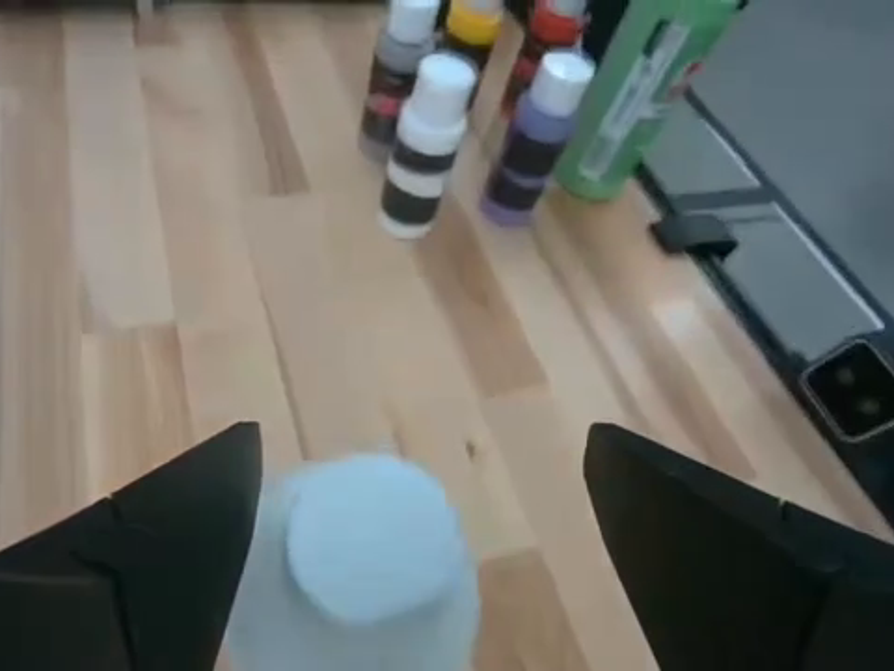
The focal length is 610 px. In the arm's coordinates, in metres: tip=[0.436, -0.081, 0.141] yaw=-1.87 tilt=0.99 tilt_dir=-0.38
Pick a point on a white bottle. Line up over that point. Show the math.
White bottle: at (364, 558)
Spot straight below the gripper: (357, 628)
Offset right in the picture: about -0.013 m
Offset up in the picture: about -0.022 m, ignoring height (the point only appears above the landing spot because of the viewpoint)
Picture right, in the arm's axes = (cos(yaw), sin(yaw)) = (cos(-1.87), sin(-1.87)) = (-0.295, -0.956)
Picture up, in the arm's axes = (-sin(yaw), cos(yaw)) = (0.956, -0.295)
Move = offset right * picture right + offset up * picture up = -0.013 * (-0.295, -0.956) + (-0.022) * (0.956, -0.295) = (-0.017, 0.019) m
New position = tip + move = (0.436, -0.081) + (-0.017, 0.019) = (0.419, -0.062) m
Distance to move = sqrt((-0.017)^2 + 0.019^2) = 0.025 m
Lined up before the move (within 0.02 m)? 0.025 >= 0.02, so no
